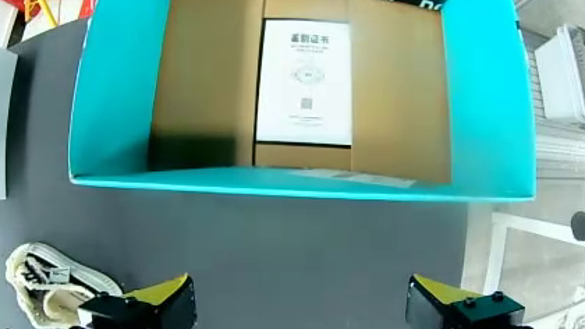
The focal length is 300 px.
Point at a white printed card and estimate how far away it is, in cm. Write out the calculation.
Position in the image: (305, 82)
Edge pixels: (260, 81), (350, 84)
Apparent span = sqrt((350 - 260)^2 + (84 - 81)^2) = 90 px
Real span: about 11.1 cm
Distance from the camera = focal length * real span / apparent span = 300 * 11.1 / 90 = 37.0 cm
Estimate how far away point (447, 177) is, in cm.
34.8
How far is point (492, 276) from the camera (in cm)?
99.5
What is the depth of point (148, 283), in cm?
34.9
